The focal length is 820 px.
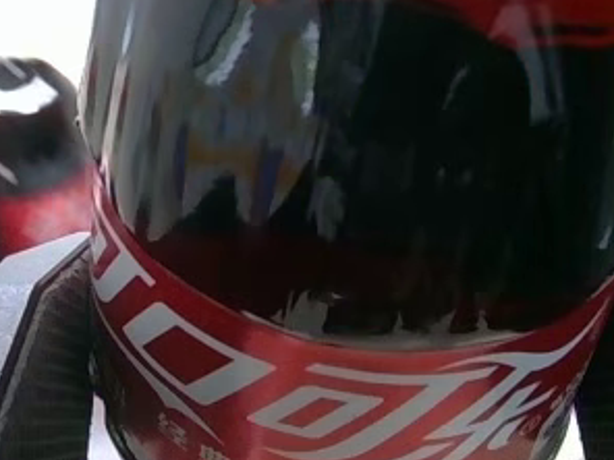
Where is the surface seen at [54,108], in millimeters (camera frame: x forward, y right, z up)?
(230, -72, 35)

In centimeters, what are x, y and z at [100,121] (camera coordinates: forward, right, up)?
(6.9, -1.8, 0.9)

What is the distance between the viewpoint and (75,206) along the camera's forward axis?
0.246 metres

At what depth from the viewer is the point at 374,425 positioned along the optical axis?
0.220 feet

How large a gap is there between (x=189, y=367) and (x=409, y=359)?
0.74 inches

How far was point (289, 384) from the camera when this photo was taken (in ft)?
0.216

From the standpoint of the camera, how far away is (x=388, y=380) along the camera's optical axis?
6.5 centimetres

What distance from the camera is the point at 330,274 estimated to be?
0.202 ft

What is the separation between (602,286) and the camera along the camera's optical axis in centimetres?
7.1

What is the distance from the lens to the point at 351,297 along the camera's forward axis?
6.2cm

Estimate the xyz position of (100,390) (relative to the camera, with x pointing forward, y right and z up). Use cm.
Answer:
(8.6, -2.2, -1.7)

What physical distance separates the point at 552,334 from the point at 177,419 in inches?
1.31

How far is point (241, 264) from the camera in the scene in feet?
0.206

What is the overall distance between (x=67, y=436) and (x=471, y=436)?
38mm

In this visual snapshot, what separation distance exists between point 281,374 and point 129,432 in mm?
24

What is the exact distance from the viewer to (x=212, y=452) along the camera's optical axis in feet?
0.240

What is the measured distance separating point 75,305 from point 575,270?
0.159ft
